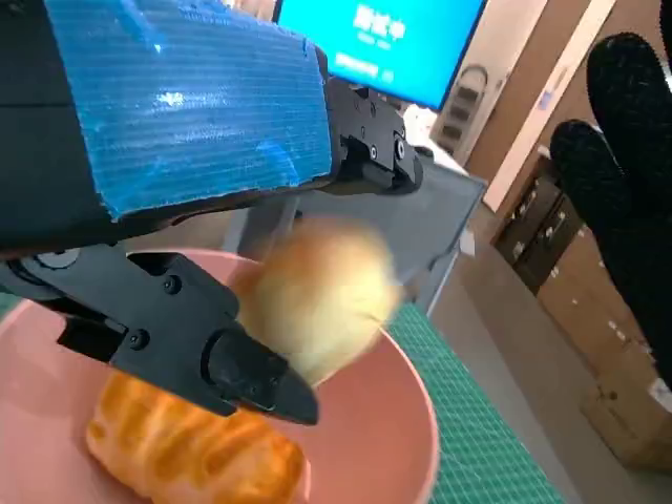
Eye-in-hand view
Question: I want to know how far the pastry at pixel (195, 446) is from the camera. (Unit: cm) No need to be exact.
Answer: Roughly 19 cm.

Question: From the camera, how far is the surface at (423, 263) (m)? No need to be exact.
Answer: Roughly 1.07 m.

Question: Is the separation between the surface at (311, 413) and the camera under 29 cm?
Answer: Yes.

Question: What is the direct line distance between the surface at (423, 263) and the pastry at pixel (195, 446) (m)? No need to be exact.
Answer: Roughly 0.93 m.

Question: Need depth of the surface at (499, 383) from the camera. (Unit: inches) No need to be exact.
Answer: Roughly 72 in.

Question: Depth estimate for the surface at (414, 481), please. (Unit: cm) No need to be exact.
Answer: Roughly 19 cm.

